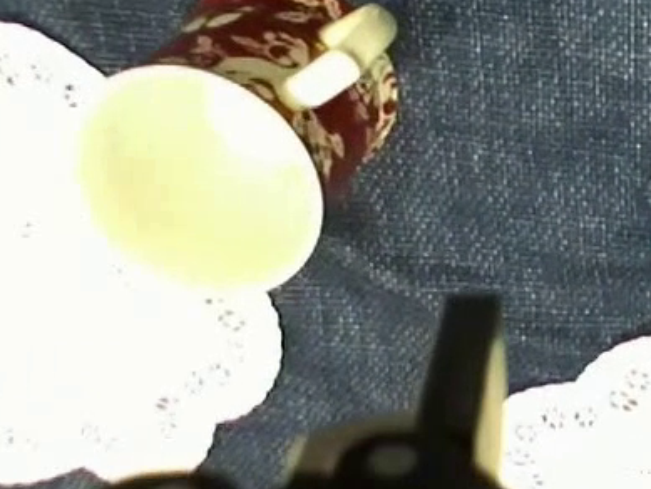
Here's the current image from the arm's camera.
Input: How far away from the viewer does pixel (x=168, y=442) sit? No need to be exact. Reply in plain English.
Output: I'd estimate 65 cm.
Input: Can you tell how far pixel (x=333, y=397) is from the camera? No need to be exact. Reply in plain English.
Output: Close to 61 cm.
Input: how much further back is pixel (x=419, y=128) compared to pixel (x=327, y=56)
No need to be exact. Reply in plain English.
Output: Roughly 10 cm farther from the camera.
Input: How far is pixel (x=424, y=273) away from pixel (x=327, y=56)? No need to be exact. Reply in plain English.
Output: Somewhere around 17 cm.
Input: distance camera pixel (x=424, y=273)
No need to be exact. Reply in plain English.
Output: That's 55 cm.
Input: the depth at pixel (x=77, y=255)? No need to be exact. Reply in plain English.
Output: Depth: 60 cm.
